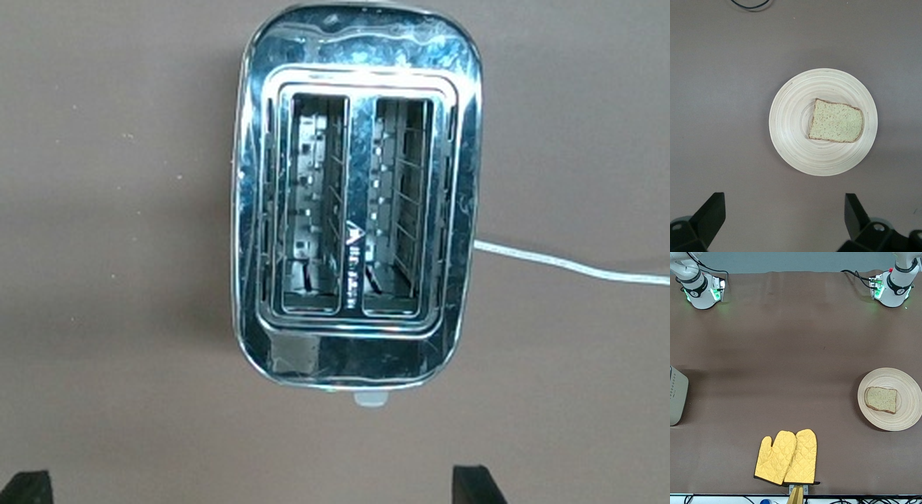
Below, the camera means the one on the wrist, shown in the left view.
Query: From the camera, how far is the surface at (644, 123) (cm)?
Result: Around 61.4 cm
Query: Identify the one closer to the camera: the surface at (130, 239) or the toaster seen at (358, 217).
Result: The toaster seen at (358, 217)
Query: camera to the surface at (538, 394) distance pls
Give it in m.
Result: Around 0.658 m
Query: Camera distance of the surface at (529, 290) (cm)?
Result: Around 63.7 cm
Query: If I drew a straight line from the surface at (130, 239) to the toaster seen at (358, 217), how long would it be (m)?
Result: Around 0.264 m
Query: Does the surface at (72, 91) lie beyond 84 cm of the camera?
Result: Nope
